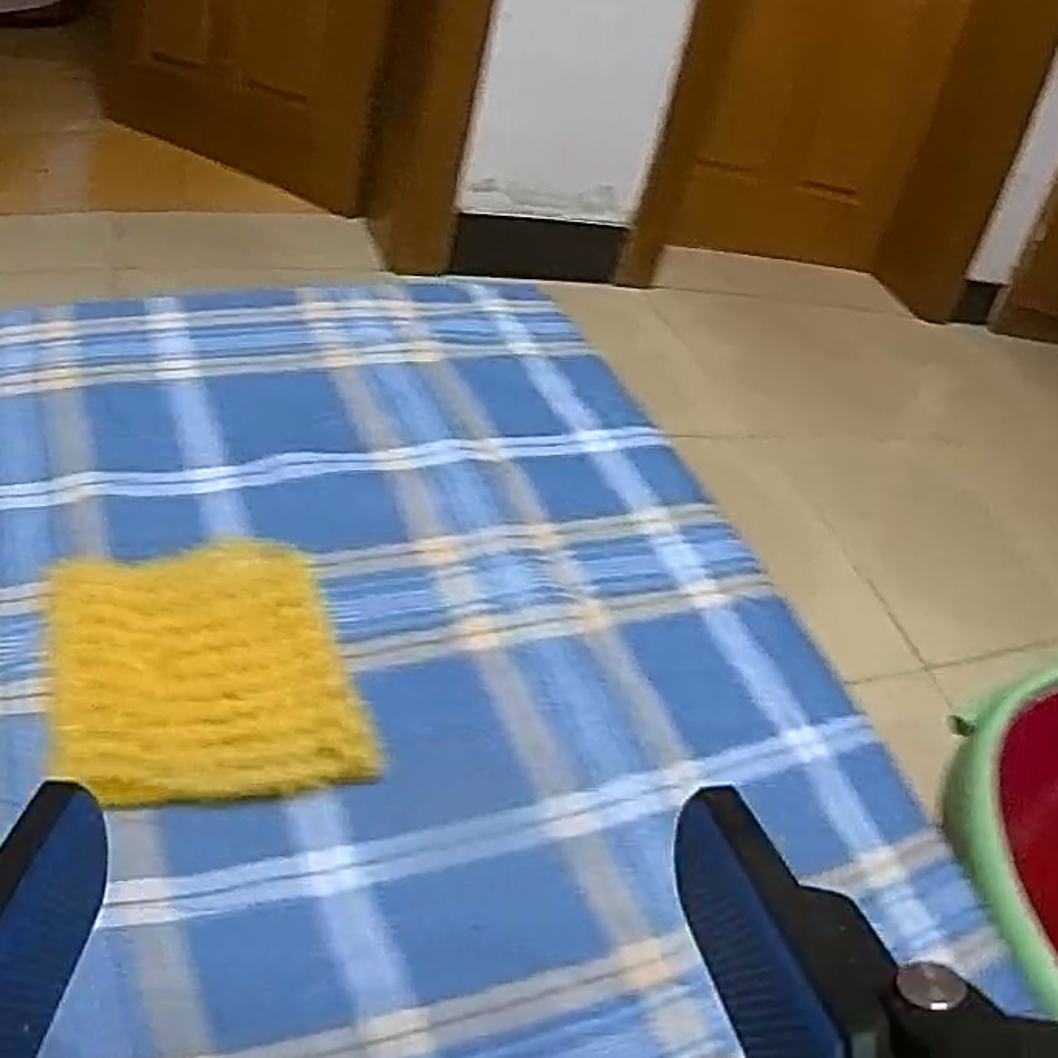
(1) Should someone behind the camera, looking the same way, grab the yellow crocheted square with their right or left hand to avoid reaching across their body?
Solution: Left.
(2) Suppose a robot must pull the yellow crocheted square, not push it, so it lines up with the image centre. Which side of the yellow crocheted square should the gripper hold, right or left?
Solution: Right.
